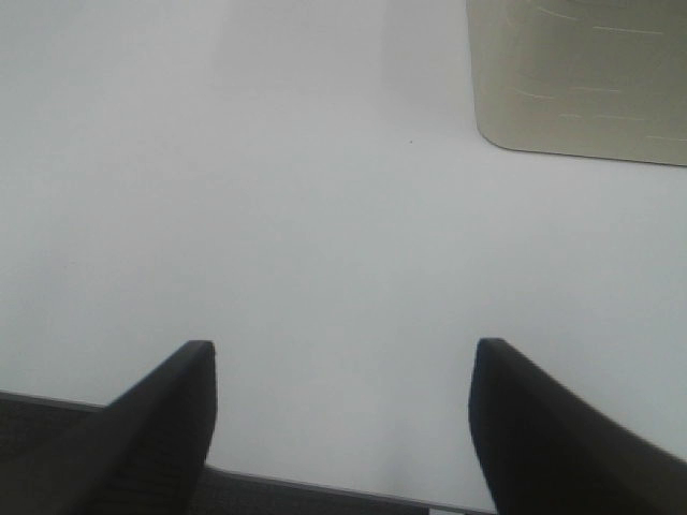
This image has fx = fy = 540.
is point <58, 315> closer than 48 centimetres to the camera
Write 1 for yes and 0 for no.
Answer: 1
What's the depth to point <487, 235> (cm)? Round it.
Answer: Somewhere near 41 centimetres.
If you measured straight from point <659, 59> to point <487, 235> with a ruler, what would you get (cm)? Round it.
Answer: Straight line: 16 centimetres.
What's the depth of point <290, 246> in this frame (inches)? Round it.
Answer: The depth is 16 inches.
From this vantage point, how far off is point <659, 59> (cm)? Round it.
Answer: Close to 36 centimetres.
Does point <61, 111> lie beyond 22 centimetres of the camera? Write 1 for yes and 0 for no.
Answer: 1
